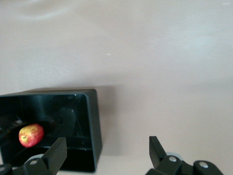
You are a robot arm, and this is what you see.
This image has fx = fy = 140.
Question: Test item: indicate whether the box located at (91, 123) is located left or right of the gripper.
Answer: left

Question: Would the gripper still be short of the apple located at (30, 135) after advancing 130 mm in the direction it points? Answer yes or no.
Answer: Yes

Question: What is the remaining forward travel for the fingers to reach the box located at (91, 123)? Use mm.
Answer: 191

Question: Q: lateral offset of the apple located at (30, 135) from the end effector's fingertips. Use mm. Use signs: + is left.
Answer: +272

